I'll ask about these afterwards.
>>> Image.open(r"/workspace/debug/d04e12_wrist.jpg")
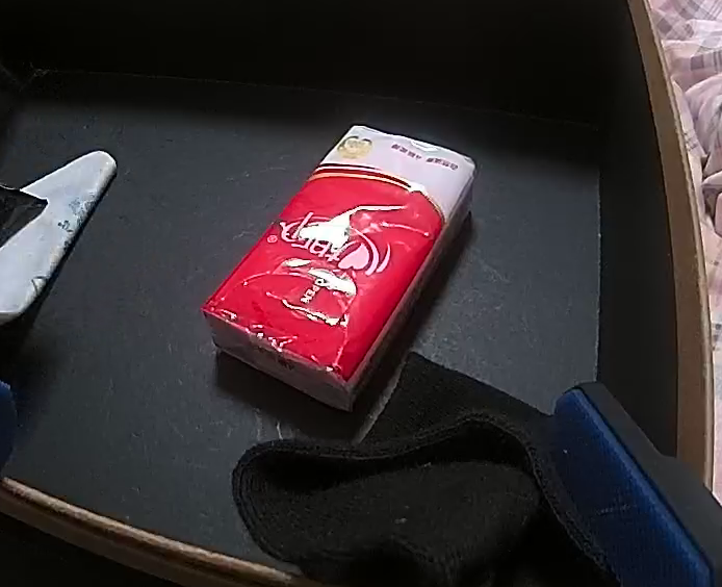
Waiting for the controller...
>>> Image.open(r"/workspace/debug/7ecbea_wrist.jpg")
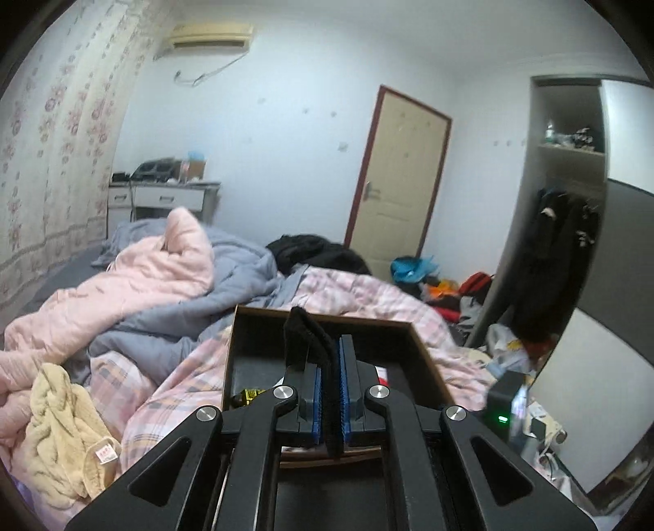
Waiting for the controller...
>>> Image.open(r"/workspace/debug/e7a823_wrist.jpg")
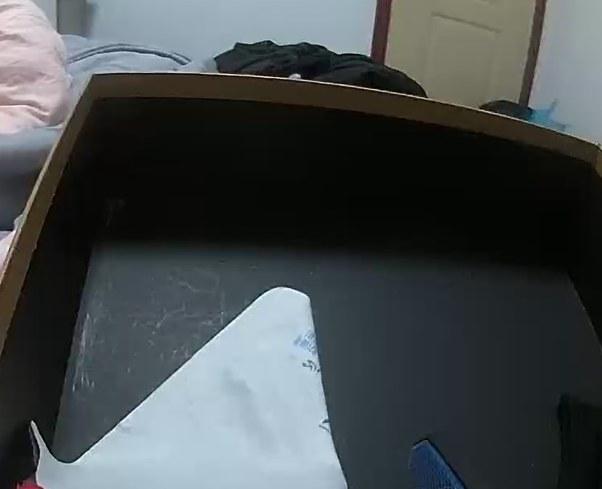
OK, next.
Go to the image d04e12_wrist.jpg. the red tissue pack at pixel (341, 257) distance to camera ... 7.9 in
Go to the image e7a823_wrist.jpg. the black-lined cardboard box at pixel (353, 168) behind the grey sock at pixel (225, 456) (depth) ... 4.1 in
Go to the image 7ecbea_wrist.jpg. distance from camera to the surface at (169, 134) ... 63.5 in
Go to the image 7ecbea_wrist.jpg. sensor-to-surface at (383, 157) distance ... 88.2 in
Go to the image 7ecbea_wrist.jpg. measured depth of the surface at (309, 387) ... 3.2 in
